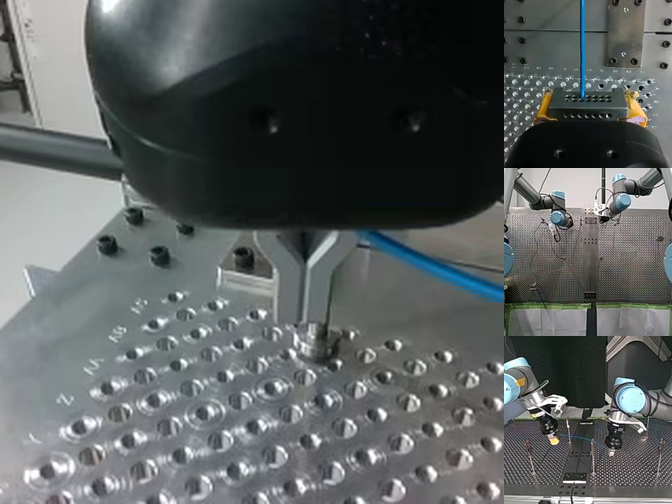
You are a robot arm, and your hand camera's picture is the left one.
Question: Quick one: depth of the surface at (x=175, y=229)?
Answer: 34.1 cm

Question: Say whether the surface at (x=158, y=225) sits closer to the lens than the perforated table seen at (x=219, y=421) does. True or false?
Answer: false

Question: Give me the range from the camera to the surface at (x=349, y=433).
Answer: 22.7 cm

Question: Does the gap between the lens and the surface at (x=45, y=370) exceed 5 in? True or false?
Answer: true

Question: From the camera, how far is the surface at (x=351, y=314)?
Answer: 28.2 cm

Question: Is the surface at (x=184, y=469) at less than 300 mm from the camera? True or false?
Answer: true

